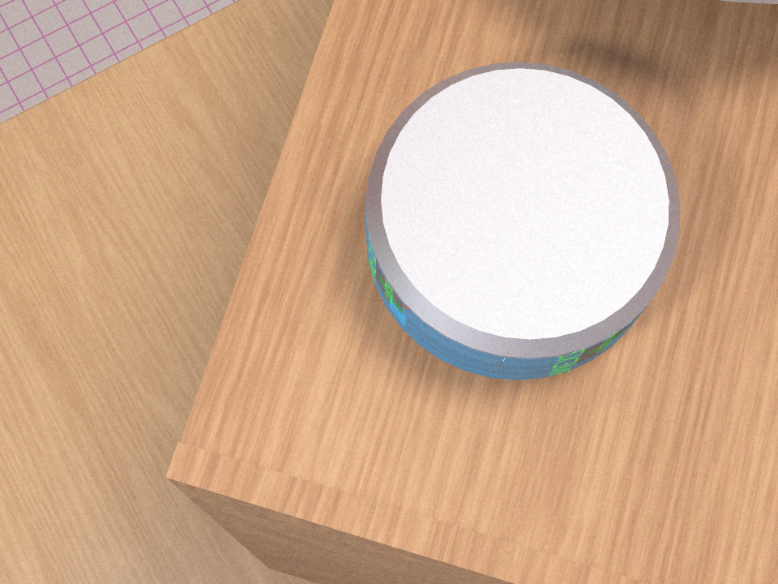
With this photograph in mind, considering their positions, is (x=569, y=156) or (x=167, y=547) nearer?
(x=569, y=156)

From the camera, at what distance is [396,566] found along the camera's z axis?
0.401 meters

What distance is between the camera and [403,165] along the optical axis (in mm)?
333

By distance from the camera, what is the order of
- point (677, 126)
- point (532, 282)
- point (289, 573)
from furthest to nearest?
point (289, 573) > point (677, 126) > point (532, 282)

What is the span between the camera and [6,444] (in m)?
0.704

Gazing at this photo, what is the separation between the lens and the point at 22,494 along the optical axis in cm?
69.6

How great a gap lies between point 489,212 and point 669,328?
0.226 ft

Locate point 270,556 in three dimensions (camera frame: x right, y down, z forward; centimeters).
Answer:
(-5.5, 12.2, 57.0)

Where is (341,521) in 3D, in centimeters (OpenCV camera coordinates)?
(-1.3, 6.3, 34.0)

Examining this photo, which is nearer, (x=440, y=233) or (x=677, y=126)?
(x=440, y=233)

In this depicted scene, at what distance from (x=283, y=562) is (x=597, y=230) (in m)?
0.311

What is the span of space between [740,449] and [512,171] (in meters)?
0.102

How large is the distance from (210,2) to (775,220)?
3.937 ft

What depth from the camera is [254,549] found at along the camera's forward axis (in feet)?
1.812

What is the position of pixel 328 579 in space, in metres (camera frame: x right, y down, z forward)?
(-0.030, 0.141, 0.609)

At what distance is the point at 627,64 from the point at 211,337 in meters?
0.397

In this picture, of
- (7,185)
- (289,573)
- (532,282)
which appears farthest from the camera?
(7,185)

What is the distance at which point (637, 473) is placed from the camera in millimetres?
345

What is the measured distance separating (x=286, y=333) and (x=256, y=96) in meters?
0.436

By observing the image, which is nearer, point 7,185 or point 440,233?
point 440,233

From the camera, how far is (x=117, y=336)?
0.723 meters

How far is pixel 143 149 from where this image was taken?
2.481 feet

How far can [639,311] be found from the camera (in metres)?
0.326
